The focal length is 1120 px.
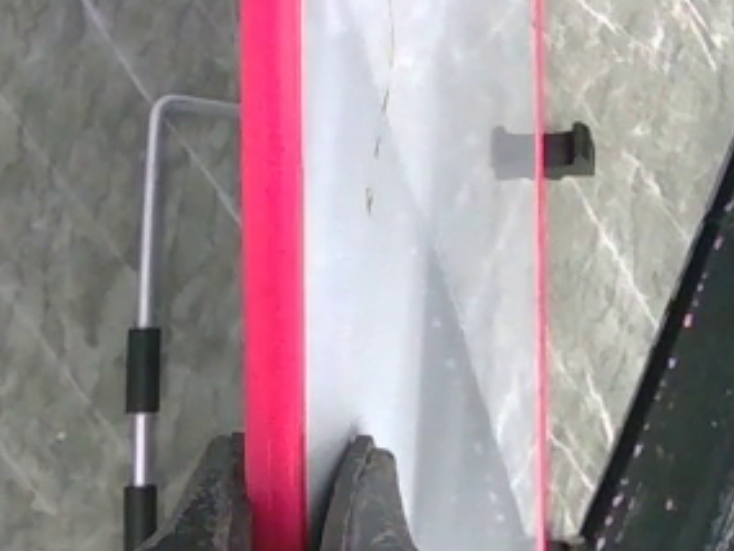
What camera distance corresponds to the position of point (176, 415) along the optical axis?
1.155 ft

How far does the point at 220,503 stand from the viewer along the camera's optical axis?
0.374ft

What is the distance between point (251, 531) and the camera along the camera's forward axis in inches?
4.25

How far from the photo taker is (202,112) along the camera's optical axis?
0.363m

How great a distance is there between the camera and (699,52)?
0.487 m

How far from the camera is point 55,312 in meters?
0.334

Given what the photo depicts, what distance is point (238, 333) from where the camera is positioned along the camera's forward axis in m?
0.367

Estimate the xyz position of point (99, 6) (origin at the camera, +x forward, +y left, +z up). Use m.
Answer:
(0.346, 0.083, 0.082)

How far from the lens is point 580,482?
440 millimetres

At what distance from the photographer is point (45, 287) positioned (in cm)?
33.2

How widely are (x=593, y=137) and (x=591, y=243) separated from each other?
0.043 m

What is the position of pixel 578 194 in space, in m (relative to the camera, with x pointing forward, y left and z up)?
(0.446, -0.084, 0.032)

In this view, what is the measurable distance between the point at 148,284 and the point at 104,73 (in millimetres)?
66

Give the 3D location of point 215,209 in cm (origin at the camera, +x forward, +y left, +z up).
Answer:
(36.4, 5.0, 2.1)
